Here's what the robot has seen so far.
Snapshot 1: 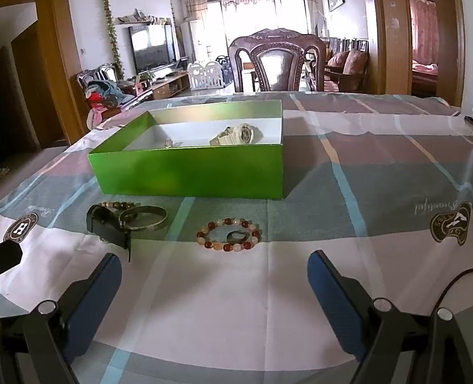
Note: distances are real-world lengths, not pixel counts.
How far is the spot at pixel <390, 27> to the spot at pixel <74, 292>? 246.7 centimeters
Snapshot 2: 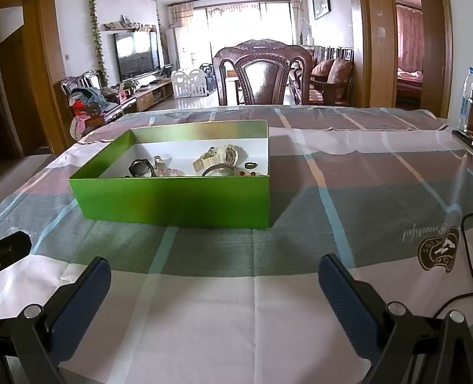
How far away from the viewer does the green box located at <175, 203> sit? 29.0 centimeters
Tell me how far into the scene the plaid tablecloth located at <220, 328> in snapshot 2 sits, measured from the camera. 19.4 centimeters
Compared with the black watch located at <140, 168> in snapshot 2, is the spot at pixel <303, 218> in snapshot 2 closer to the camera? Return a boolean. true
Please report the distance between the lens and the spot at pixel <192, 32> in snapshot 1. 509.1 centimeters
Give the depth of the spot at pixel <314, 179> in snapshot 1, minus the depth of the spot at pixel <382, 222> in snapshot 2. 4.7 centimeters
